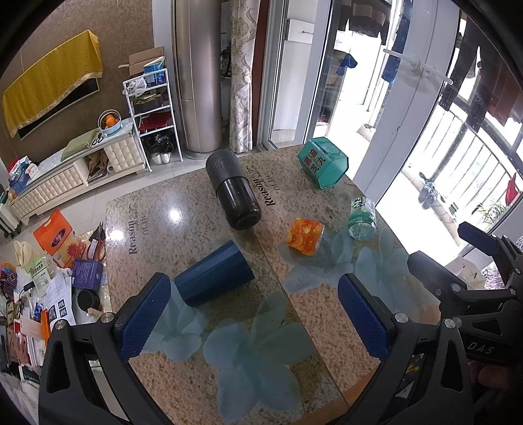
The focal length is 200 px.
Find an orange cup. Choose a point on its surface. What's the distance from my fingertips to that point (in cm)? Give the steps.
Where the fingertips would meet: at (256, 269), depth ≈ 13.1 cm
Orange cup: at (304, 235), depth ≈ 34.2 cm
Forward = object depth − fingertip depth = 34.2 − 13.1 = 21.1 cm
Right of the fingertips ≈ 8.2 cm
Down from the fingertips ≈ -0.3 cm
Distance = √(forward² + right² + down²) = √(21.1² + 8.2² + (-0.3)²) = 22.6 cm
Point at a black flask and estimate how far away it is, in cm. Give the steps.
Position in the image: (233, 193)
Edge pixels: (216, 197), (249, 182)
Apparent size = √((249 − 216)² + (197 − 182)²) = 36 px
True size ≈ 7.3 cm
Distance = focal length × true size / apparent size = 200 × 7.3 / 36 = 40.6 cm
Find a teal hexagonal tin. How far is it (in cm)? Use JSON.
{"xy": [323, 166], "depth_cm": 43.3}
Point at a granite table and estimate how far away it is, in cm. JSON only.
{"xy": [196, 375], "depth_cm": 24.0}
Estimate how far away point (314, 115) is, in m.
1.045
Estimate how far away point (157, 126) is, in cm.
133.3
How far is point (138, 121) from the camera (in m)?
1.332
